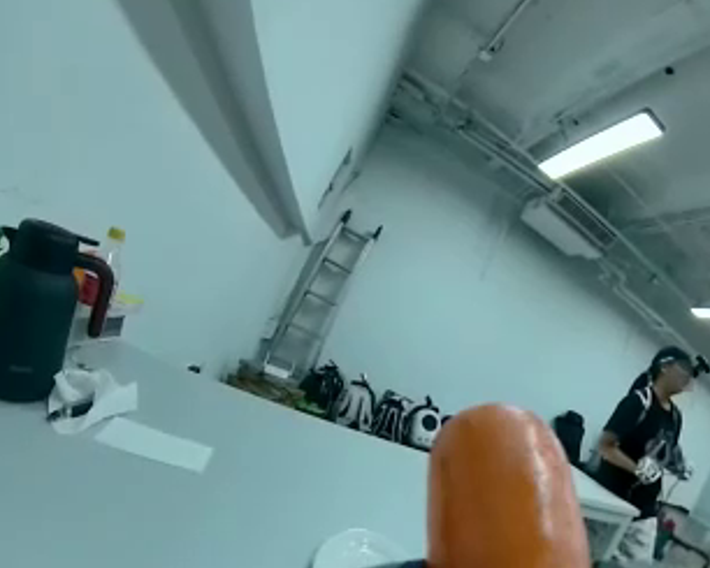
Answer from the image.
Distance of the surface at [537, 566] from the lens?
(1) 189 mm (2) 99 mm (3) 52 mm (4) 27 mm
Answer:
3
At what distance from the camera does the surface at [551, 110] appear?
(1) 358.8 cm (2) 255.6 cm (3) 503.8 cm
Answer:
2
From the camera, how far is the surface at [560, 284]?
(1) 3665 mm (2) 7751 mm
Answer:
1
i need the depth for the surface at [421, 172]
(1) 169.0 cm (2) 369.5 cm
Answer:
2
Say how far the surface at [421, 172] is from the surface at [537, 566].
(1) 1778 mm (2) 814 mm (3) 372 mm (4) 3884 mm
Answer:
4
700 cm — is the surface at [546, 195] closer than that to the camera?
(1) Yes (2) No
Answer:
1
